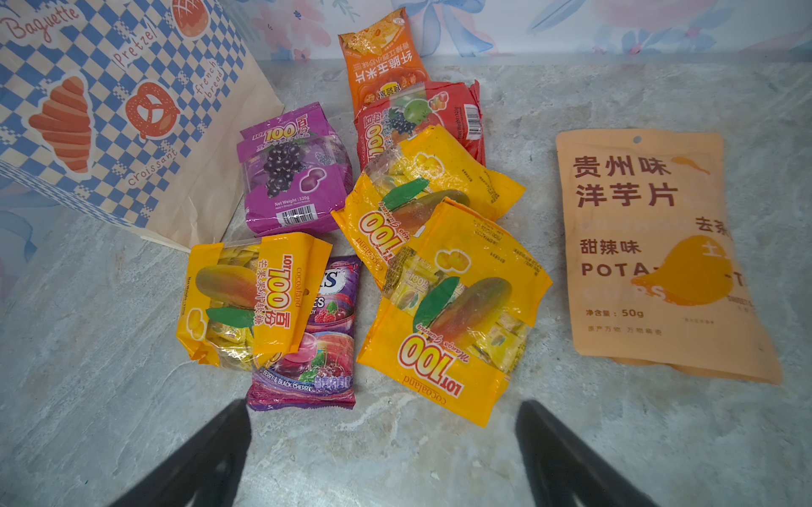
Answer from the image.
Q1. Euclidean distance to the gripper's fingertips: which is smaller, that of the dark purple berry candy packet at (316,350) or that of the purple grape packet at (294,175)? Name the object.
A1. dark purple berry candy packet

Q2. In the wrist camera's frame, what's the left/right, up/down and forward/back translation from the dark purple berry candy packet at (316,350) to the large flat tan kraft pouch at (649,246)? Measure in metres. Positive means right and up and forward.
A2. (0.340, 0.108, -0.034)

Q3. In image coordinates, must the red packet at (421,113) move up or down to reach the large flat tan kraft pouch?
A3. down

